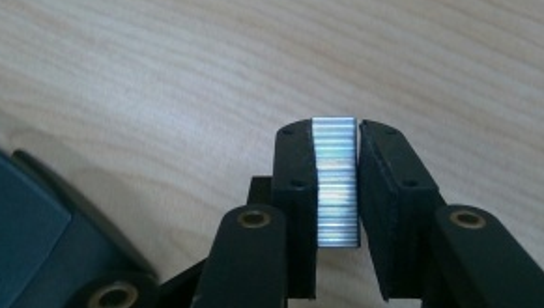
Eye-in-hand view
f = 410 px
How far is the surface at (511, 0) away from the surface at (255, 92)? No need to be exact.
0.10 metres
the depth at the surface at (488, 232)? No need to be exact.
0.06 metres
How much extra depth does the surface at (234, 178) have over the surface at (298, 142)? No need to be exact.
0.04 metres
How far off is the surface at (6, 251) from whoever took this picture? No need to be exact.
0.12 metres
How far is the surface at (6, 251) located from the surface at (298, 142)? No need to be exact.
0.09 metres
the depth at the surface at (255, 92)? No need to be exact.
0.14 metres
